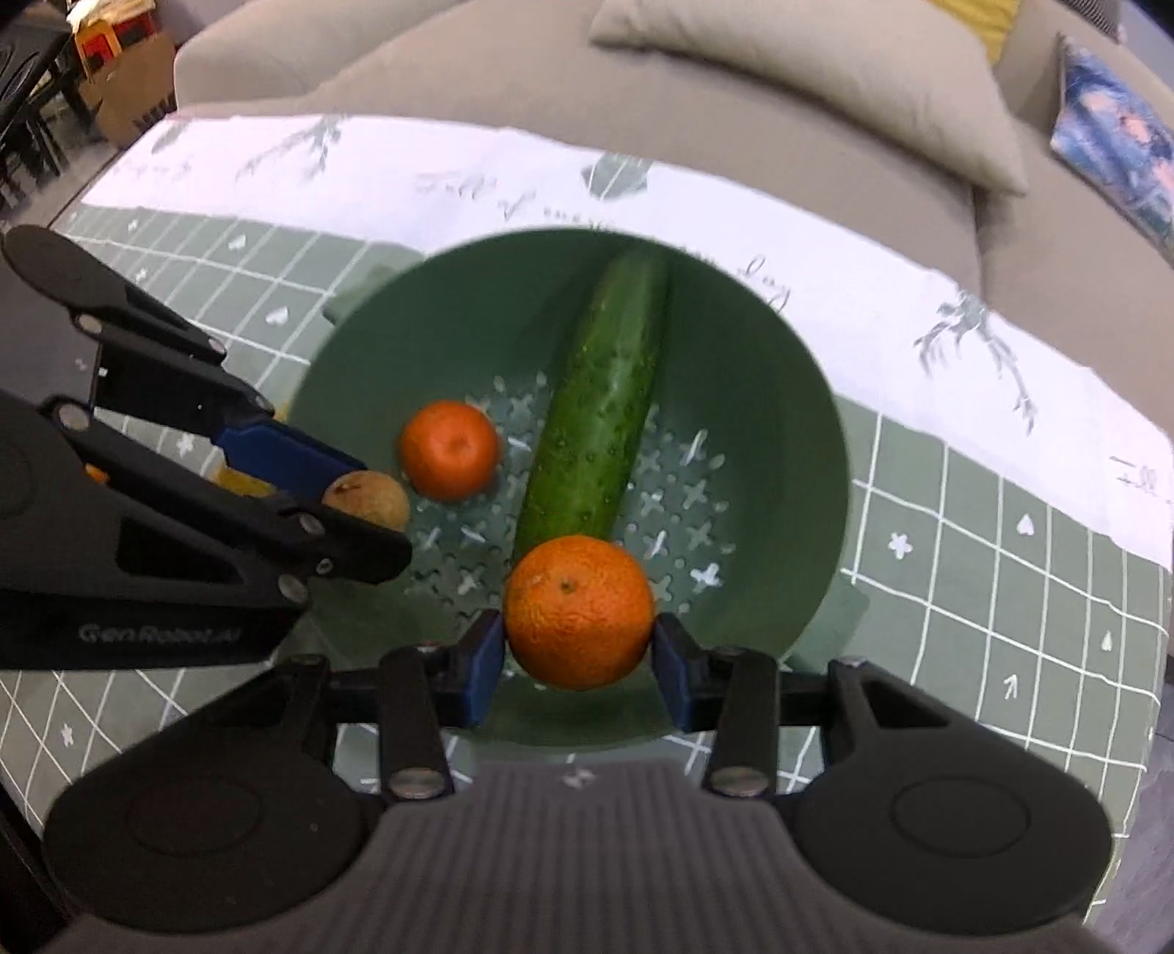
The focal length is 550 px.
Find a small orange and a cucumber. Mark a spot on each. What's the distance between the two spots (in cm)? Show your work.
Small orange: at (580, 607), depth: about 13.7 cm
Cucumber: at (596, 415), depth: about 19.9 cm
Gap across the image: about 5.8 cm
Depth gap = 19.9 - 13.7 = 6.2 cm
Distance = sqrt(gap across the image^2 + depth gap^2) = sqrt(5.8^2 + 6.2^2) = 8.5 cm
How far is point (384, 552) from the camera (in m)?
0.149
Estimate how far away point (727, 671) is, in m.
0.100
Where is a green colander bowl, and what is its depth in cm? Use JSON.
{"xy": [735, 505], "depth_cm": 24.1}
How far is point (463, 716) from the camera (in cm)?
9.6
